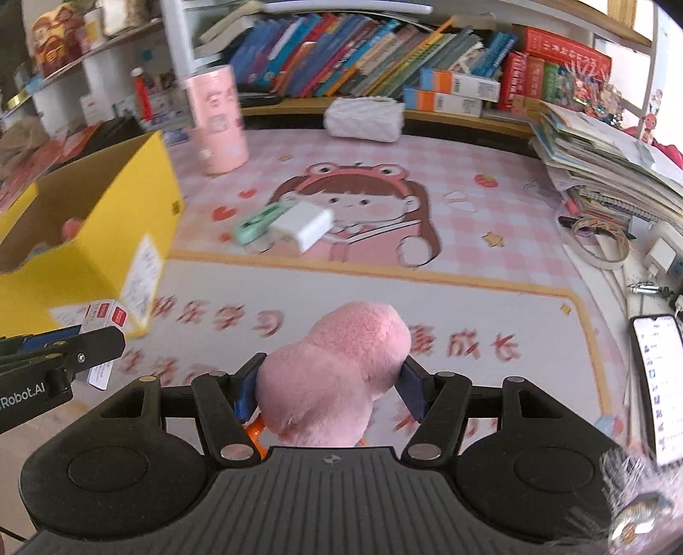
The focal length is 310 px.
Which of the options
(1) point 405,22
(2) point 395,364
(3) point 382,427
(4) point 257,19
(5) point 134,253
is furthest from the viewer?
(4) point 257,19

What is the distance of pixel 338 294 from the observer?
0.279 metres

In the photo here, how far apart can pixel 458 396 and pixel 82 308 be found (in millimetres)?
287

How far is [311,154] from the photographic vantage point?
0.476m

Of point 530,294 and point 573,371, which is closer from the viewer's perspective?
point 573,371

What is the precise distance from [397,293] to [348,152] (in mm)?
294

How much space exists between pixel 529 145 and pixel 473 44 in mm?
221

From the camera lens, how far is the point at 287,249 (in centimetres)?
32.2

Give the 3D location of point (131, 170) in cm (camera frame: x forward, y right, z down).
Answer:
(25.5, -19.4, -11.1)

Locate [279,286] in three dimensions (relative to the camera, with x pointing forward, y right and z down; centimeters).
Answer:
(28.9, -4.5, 0.3)

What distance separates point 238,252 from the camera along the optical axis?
32.6cm

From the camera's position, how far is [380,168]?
43.3 cm

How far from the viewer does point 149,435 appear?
0.056m

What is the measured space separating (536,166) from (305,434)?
56.9cm

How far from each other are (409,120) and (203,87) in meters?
0.366

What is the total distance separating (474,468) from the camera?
0.049m

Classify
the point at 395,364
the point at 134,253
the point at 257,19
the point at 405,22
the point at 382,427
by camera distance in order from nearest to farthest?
the point at 395,364
the point at 382,427
the point at 134,253
the point at 405,22
the point at 257,19

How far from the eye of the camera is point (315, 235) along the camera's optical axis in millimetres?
316

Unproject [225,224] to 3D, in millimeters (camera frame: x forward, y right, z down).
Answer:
(362, -124, -70)

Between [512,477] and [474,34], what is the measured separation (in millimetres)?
674

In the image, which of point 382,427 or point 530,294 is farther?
point 530,294

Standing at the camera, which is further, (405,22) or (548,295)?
(405,22)

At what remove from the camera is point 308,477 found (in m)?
0.050
